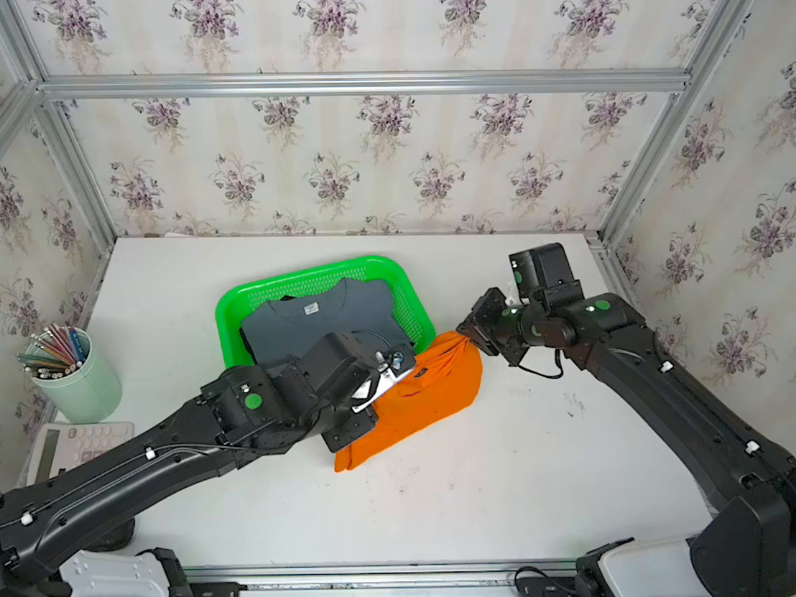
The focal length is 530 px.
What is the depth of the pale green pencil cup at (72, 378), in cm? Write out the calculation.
True size ≈ 9.9 cm
Edges: (44, 393), (100, 362)
Size in pixels = √((100 - 44)² + (393 - 362)²) = 64 px
Depth = focal length · true size / size in pixels = 530 · 9.9 / 64 = 82.0 cm
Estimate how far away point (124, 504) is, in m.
0.428
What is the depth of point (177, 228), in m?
1.249
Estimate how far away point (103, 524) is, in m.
0.427
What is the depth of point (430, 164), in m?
1.139
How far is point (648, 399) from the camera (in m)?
0.506
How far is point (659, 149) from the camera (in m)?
1.067
